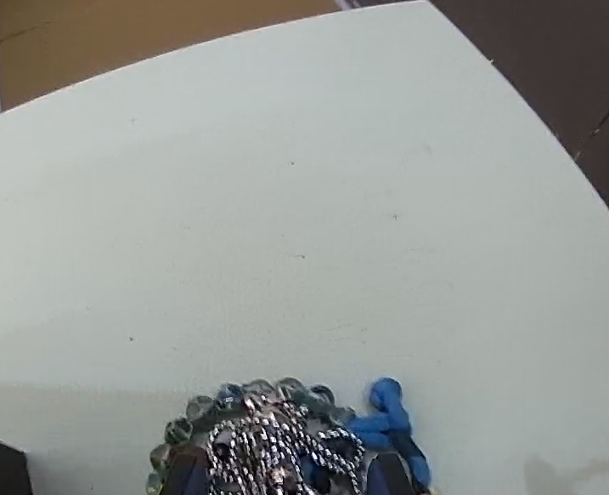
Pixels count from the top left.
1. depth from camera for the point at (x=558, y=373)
17.8 cm
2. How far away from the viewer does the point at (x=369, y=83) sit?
23.8 cm
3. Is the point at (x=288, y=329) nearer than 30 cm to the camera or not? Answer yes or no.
yes
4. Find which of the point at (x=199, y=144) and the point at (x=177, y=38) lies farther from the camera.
the point at (x=177, y=38)
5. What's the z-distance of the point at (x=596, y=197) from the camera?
22.2 cm
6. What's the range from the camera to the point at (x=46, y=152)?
20.1 cm
